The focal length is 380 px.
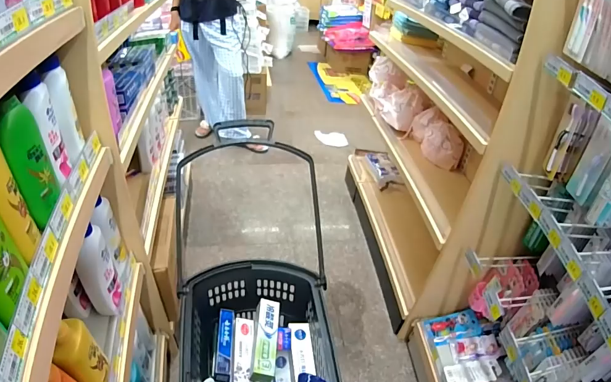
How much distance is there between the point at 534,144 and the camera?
80.7 cm

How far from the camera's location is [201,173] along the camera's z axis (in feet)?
6.403

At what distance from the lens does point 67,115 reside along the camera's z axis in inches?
20.17

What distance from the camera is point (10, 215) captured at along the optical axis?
0.347 m

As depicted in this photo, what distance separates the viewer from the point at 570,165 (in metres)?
0.755

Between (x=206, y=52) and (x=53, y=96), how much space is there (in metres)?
1.688

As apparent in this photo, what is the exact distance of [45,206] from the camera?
0.434 m

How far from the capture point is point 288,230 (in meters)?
1.701

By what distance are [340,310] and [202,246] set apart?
629mm

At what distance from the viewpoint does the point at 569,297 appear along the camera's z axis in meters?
0.724

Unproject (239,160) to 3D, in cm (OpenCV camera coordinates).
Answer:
(-36.4, -17.4, 208.9)

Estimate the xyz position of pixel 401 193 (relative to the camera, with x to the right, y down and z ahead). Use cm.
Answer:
(46.2, 0.0, 178.8)

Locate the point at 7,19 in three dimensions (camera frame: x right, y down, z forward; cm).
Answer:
(-31.2, -21.5, 29.1)

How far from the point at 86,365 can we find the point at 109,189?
0.359m

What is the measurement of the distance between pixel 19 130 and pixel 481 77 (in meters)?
1.309

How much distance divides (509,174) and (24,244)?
0.919 metres

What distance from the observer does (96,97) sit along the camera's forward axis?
1.942ft

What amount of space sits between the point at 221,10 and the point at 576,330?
2082 millimetres
